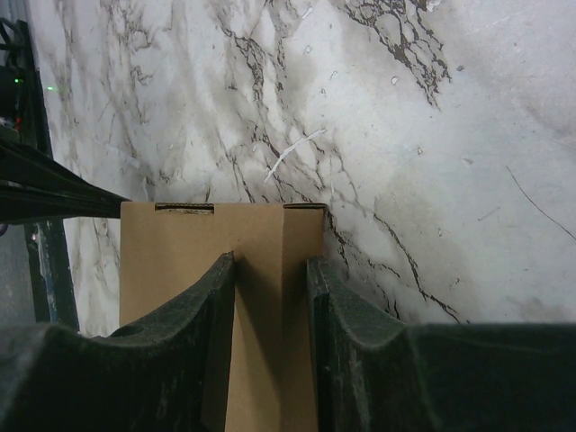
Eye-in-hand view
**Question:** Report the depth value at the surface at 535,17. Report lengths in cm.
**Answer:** It's 10.7 centimeters away.

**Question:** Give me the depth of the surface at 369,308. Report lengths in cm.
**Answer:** Looks like 8.9 centimeters.

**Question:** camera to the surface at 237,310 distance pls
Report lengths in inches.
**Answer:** Approximately 4.4 inches.

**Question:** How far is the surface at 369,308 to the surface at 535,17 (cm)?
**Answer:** Straight line: 10.2 centimeters.

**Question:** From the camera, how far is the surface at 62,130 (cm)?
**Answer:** Estimated at 37.5 centimeters.

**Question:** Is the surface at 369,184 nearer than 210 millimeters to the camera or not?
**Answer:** yes

